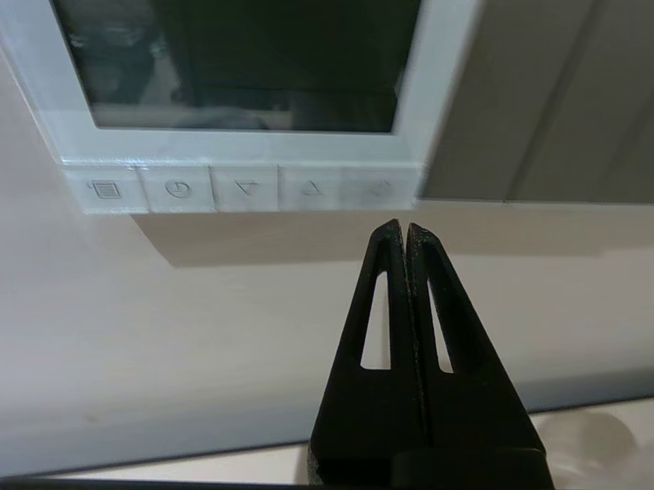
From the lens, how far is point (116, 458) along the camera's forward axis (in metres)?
0.294

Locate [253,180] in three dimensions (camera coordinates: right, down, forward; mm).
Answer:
(-18, -16, 112)

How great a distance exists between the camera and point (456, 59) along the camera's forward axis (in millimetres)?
93

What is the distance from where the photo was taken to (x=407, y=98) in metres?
0.099

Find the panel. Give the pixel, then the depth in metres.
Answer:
[238, 147], 0.106 metres

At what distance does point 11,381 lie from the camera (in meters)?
0.210

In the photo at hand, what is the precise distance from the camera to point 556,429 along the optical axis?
26.1cm

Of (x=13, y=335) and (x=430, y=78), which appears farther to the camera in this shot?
(x=13, y=335)

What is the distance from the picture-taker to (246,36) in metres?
0.087

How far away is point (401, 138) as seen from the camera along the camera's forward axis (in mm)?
107

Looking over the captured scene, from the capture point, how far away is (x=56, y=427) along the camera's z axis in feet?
0.825

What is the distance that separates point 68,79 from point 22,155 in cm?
4.3

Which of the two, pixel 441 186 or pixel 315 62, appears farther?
pixel 441 186

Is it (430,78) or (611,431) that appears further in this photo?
(611,431)

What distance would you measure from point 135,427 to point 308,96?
240mm

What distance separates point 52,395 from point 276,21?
0.716ft

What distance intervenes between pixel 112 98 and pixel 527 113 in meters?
0.094

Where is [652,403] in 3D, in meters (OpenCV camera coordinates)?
(0.216, 0.106, 0.272)
